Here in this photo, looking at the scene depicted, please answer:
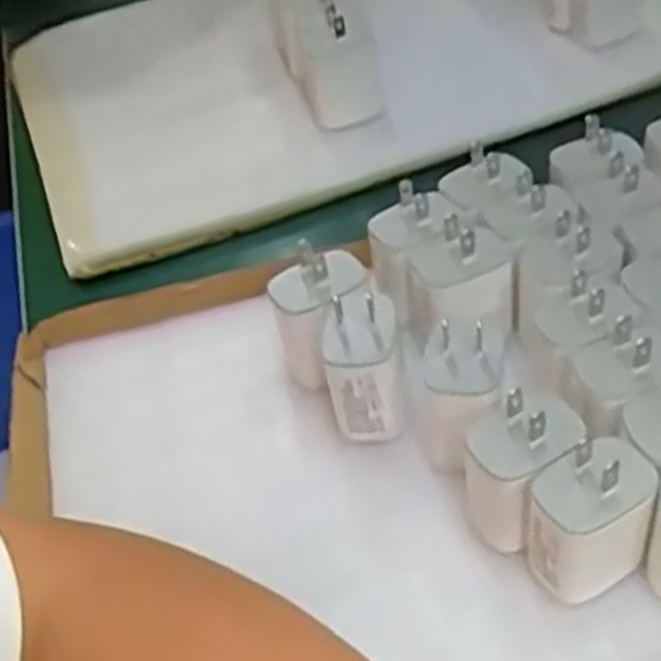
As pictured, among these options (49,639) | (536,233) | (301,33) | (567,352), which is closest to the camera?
(49,639)

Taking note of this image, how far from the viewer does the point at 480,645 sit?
330 millimetres

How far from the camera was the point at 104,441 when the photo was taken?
44.7 centimetres

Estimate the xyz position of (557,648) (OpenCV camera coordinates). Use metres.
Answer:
(0.079, 0.111, 0.325)

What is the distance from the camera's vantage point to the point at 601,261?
39.3 centimetres

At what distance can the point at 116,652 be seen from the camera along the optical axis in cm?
27.8

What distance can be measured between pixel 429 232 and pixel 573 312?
3.11 inches

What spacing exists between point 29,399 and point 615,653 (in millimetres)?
282

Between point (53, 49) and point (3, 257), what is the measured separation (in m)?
0.149

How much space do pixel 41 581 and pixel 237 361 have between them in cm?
17.8

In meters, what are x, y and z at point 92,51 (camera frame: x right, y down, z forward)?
(-0.165, -0.194, 0.704)

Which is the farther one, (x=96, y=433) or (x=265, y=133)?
(x=265, y=133)

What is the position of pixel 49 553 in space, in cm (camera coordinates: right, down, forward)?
(-8.6, 6.9, 29.7)

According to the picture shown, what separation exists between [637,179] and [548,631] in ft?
0.656

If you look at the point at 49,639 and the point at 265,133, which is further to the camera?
the point at 265,133

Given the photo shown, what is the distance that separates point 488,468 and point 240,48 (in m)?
0.403

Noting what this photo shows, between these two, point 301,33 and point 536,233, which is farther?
point 301,33

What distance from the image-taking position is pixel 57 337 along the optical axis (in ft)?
1.537

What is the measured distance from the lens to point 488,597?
0.341m

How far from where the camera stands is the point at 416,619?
1.121 feet

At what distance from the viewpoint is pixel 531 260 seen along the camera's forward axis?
406mm

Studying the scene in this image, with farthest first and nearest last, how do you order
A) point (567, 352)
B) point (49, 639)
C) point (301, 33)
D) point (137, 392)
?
point (301, 33), point (137, 392), point (567, 352), point (49, 639)

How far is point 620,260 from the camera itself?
394 mm
